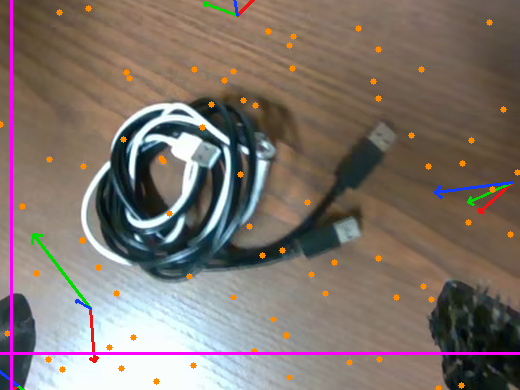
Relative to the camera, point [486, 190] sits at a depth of 24 cm.
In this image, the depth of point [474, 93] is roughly 25 cm.
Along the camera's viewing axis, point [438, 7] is 25 cm out.
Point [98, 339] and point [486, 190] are 23 cm apart.
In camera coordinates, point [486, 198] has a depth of 24 cm.
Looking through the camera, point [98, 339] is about 24 cm away.
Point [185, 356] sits 24 cm from the camera.
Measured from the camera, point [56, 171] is 26 cm away.
